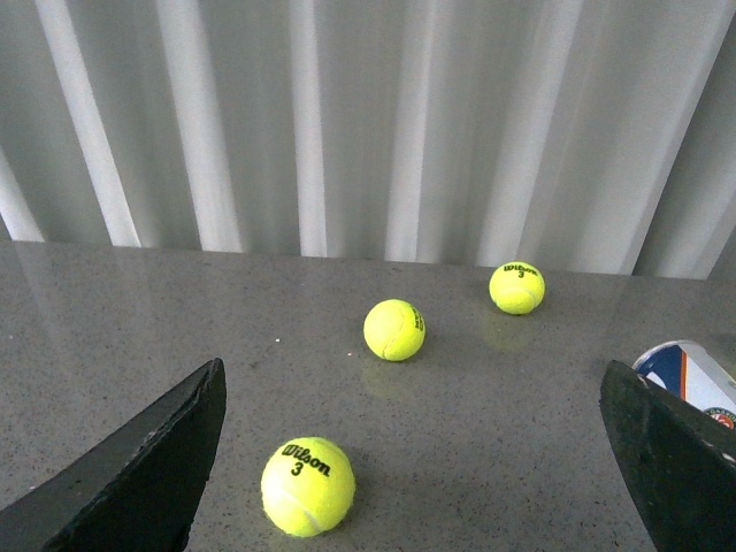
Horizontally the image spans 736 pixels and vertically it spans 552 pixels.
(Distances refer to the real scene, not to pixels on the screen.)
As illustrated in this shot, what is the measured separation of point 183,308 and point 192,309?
1.2cm

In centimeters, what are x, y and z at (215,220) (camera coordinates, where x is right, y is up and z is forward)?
(-22.5, 9.3, 67.9)

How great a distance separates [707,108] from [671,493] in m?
0.695

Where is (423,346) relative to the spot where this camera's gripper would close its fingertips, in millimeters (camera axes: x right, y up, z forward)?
(57, -54, 437)

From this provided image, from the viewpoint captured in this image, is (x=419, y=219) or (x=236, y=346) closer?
(x=236, y=346)

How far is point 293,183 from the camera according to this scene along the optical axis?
2.163 ft

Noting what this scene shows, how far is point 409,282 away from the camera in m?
0.666

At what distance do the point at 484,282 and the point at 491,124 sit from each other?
222mm

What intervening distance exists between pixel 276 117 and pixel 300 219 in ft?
0.481

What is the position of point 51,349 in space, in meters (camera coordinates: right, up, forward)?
(-0.346, -0.073, 0.497)

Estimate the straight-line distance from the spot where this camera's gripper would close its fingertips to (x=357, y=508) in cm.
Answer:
30.3

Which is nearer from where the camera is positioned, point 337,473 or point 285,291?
point 337,473

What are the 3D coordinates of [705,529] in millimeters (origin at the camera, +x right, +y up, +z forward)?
(54, -40, 73)

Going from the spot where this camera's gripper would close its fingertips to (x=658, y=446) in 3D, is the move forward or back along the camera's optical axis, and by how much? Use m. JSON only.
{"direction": "back", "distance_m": 0.020}

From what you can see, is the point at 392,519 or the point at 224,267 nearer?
the point at 392,519

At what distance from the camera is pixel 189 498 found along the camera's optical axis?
0.084m

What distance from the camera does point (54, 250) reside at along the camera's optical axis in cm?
68.2

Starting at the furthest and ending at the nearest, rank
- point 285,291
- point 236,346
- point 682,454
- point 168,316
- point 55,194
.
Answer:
point 55,194
point 285,291
point 168,316
point 236,346
point 682,454

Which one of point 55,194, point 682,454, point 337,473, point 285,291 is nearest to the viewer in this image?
point 682,454

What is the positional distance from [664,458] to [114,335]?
562 millimetres

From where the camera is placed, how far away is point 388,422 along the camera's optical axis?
17.23 inches

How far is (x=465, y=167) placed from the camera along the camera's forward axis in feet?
2.106

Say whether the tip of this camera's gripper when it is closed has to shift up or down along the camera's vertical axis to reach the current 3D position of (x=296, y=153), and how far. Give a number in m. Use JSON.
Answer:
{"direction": "up", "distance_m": 0.198}

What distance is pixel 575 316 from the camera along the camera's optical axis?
2.021 feet

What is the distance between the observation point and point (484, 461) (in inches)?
15.97

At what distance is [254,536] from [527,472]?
23.3 centimetres

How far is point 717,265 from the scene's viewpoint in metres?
0.717
